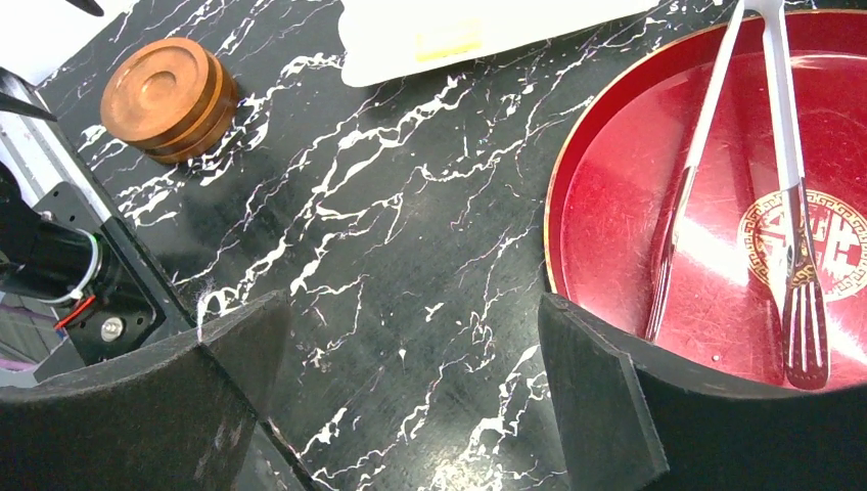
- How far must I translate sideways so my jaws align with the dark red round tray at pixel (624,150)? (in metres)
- right 0.141 m
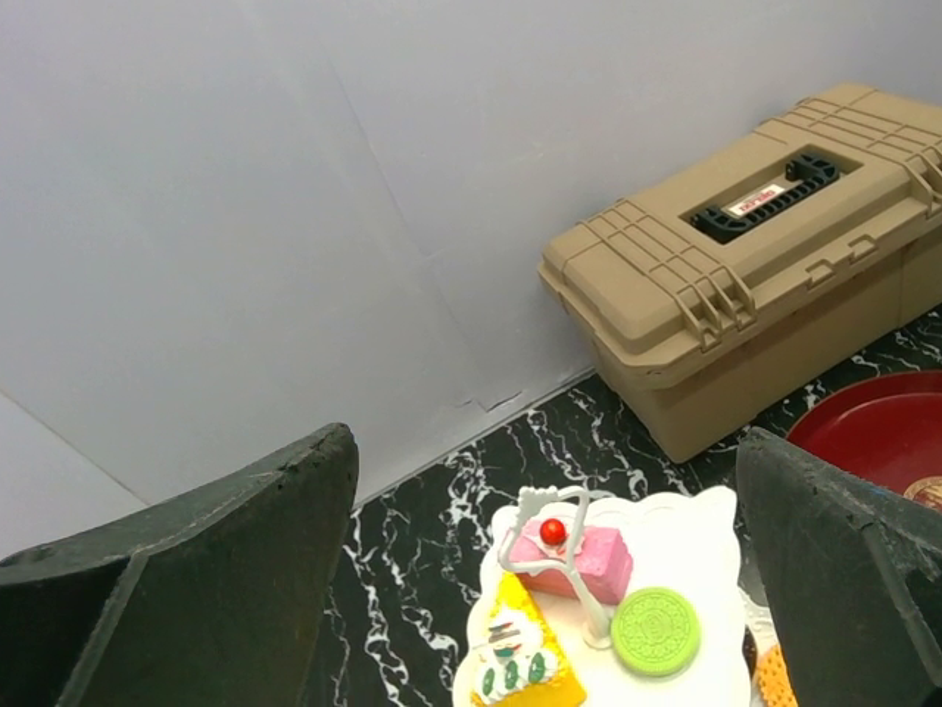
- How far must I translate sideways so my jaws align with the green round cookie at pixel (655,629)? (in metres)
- right 0.052 m
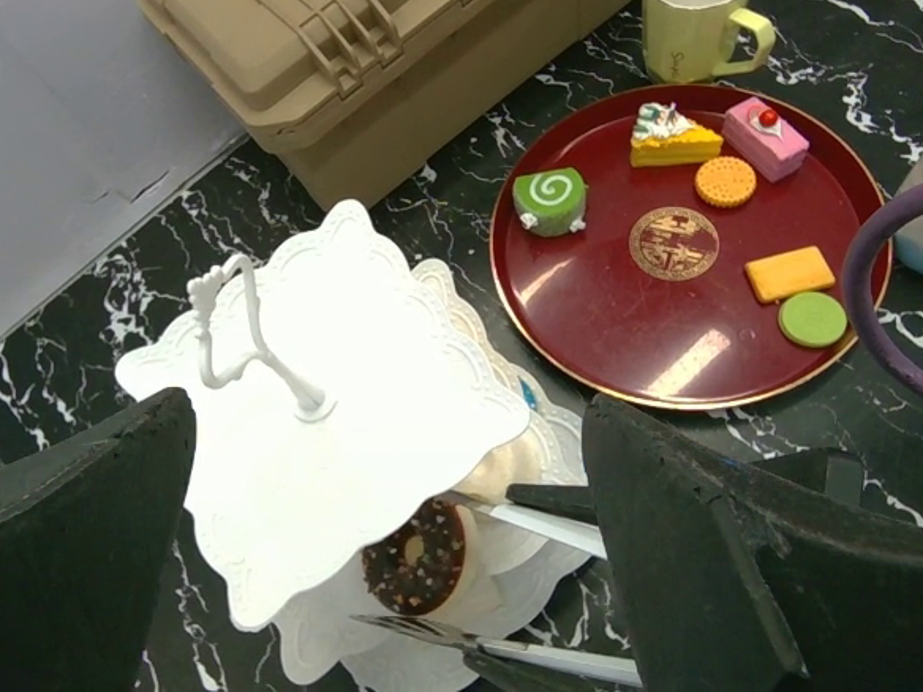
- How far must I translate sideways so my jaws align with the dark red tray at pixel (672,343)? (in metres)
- right 0.218 m
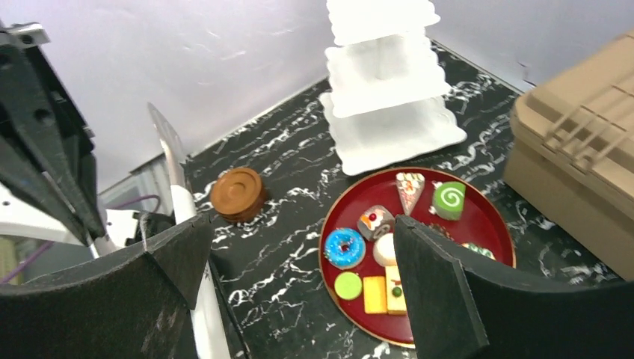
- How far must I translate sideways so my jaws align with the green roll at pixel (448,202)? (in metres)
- right 0.226 m
